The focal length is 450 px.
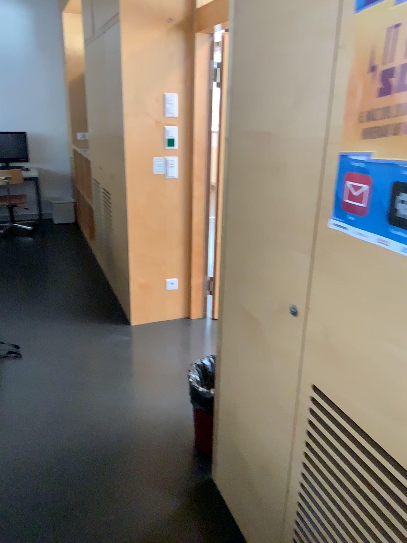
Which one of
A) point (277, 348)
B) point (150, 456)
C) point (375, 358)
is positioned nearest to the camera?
point (375, 358)

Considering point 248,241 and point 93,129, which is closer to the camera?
point 248,241

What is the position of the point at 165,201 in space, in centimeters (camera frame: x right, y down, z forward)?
(-27, -46, 322)

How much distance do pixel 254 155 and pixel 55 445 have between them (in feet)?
5.55

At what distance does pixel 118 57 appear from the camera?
2848 millimetres

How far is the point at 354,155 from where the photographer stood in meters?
0.95

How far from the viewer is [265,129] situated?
1.29m

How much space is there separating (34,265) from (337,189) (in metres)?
4.08

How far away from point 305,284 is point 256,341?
1.22 ft

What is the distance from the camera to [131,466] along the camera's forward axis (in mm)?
2062

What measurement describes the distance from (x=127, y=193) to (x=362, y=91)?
2.37 m

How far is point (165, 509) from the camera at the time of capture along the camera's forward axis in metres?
1.85

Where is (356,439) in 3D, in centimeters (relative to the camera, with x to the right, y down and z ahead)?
(35, 40, 104)

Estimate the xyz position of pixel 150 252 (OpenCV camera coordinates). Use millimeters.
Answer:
(-382, -96, 3303)

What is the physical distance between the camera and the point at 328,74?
39.5 inches

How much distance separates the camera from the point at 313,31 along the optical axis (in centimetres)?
104

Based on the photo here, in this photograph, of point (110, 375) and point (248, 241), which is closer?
point (248, 241)

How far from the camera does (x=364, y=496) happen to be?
40.8 inches

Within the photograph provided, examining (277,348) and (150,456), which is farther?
(150,456)

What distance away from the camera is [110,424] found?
2.33m

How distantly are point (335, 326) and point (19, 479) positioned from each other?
5.37 ft

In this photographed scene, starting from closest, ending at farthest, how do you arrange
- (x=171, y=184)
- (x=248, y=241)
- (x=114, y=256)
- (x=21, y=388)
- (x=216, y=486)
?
(x=248, y=241) → (x=216, y=486) → (x=21, y=388) → (x=171, y=184) → (x=114, y=256)

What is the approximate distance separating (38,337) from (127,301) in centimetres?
67
